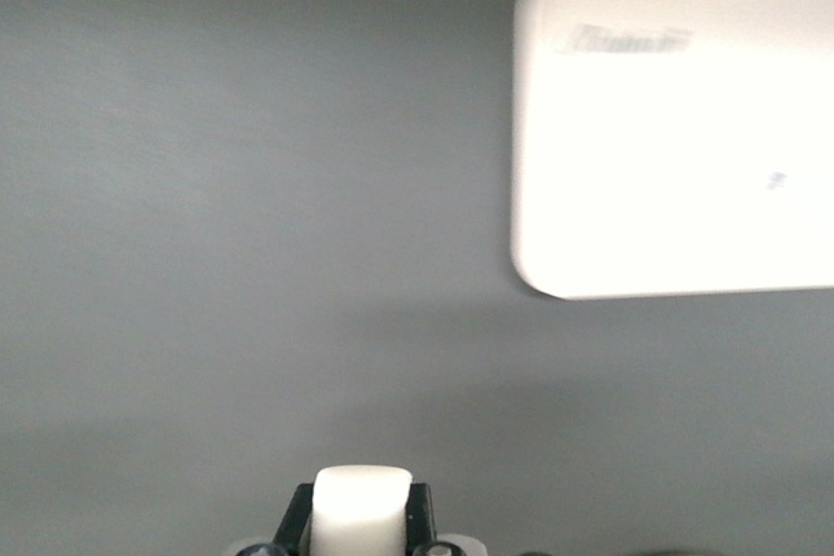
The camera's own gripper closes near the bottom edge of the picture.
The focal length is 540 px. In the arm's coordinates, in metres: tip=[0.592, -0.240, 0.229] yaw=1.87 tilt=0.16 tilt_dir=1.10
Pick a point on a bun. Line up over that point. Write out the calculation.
Bun: at (362, 529)
Spot straight below the gripper: (364, 537)
Offset right in the picture ≈ -0.001 m
Offset up in the picture ≈ 0.021 m
Picture right, in the arm's axes = (cos(yaw), sin(yaw)) = (cos(1.87), sin(1.87)) = (-0.295, 0.956)
Picture up, in the arm's axes = (-sin(yaw), cos(yaw)) = (-0.956, -0.295)
Move = offset right × picture right + offset up × picture up = -0.001 × (-0.295, 0.956) + 0.021 × (-0.956, -0.295) = (-0.020, -0.007) m
Goal = tip + move = (0.592, -0.240) + (-0.020, -0.007) = (0.572, -0.247) m
Length of the move = √((-0.020)² + (-0.007)²) = 0.021 m
Lined up before the move (within 0.02 m)? 0.021 ≥ 0.02, so no
